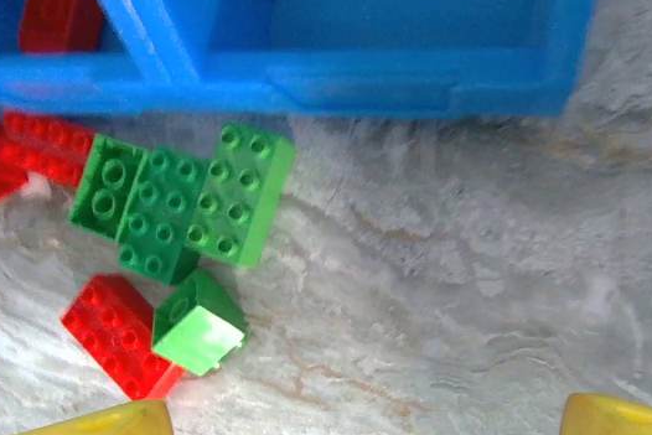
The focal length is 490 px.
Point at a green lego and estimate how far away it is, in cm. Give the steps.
Location: (200, 324)
Edges: (166, 358), (229, 296)
Size in pixels = √((229 - 166)² + (358 - 296)²) = 88 px
Real size ≈ 4.0 cm
Depth = focal length · real size / size in pixels = 490 · 4.0 / 88 = 22.3 cm
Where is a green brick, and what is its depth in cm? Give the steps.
Location: (114, 162)
Edges: (89, 230), (122, 142)
Size in pixels = √((122 - 89)² + (230 - 142)²) = 94 px
Real size ≈ 4.7 cm
Depth = focal length · real size / size in pixels = 490 · 4.7 / 94 = 24.5 cm
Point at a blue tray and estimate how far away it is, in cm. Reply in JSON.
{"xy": [337, 27], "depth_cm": 23.8}
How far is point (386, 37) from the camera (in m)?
0.233
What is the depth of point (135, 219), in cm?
23.4
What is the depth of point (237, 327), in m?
0.225
